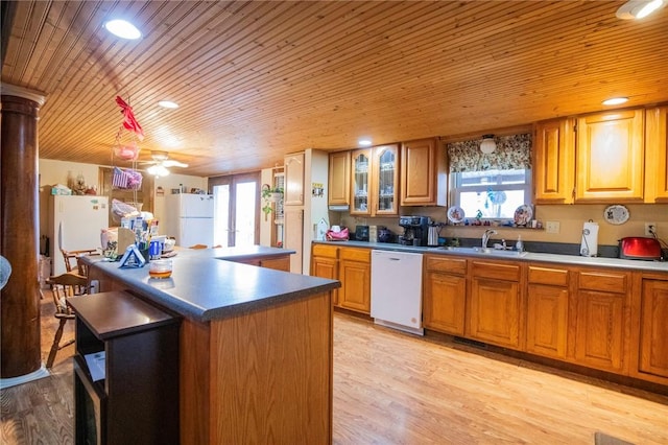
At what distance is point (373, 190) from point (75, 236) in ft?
14.7

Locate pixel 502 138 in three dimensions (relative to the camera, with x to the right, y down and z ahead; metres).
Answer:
(1.71, -0.85, 3.35)

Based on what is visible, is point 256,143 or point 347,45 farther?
point 256,143

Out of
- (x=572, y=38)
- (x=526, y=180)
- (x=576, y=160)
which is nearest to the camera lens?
(x=572, y=38)

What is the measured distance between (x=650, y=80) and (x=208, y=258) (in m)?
3.12

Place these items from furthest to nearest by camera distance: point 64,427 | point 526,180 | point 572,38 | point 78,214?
point 78,214 → point 526,180 → point 64,427 → point 572,38

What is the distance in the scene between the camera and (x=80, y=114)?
295 centimetres

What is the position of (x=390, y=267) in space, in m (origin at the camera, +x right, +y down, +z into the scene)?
(0.61, 0.49, 3.52)

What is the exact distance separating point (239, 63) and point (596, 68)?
2.08m

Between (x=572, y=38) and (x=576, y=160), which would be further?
(x=576, y=160)

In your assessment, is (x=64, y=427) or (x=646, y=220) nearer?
(x=64, y=427)

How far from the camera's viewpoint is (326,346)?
1.46 meters

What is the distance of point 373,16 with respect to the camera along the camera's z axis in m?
1.46

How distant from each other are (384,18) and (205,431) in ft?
5.83

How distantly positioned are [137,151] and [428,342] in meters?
3.17

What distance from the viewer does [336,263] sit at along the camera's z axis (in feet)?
13.4

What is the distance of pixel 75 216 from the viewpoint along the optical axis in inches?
195

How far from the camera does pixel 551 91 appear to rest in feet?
7.43

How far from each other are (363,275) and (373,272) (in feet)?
0.59

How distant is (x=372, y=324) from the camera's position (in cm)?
375

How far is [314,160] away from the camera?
4309mm

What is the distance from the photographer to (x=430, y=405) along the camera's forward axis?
2.12 m

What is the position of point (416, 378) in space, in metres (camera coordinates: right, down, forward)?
(0.63, 1.18, 2.48)
